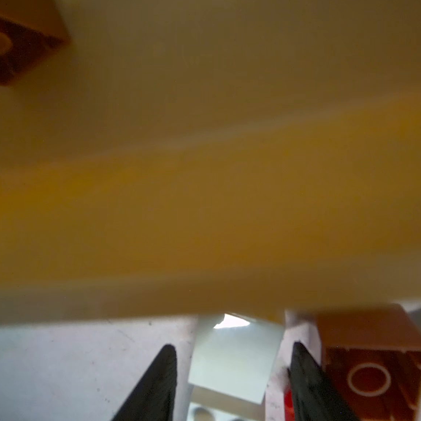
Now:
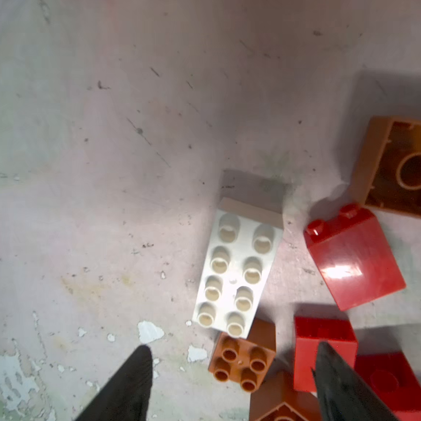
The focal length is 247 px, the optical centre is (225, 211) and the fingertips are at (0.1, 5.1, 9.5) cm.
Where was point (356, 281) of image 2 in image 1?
out of view
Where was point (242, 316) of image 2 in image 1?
out of view
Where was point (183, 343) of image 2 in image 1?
out of view
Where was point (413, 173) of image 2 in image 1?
[366, 381]
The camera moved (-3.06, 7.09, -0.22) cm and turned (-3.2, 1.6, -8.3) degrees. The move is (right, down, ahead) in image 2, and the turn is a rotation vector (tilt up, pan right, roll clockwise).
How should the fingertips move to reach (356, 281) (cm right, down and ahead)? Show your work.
In image 1: out of view, so can't triangulate
Estimated depth ≈ 11.8 cm
Right of the camera ≈ 6.2 cm
Down from the camera ≈ 3.1 cm
From the fingertips = (right, down, depth) - fingertips = (6.2, 3.1, 11.8) - (0.1, 5.1, 9.5) = (6.1, -2.0, 2.3) cm
Between the fingers? no
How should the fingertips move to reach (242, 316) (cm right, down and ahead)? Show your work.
In image 1: out of view, so can't triangulate
Estimated depth ≈ 13.2 cm
Right of the camera ≈ 0.9 cm
Down from the camera ≈ 5.2 cm
From the fingertips = (right, down, depth) - fingertips = (0.9, 5.2, 13.2) - (0.1, 5.1, 9.5) = (0.8, 0.1, 3.7) cm
Between the fingers? no
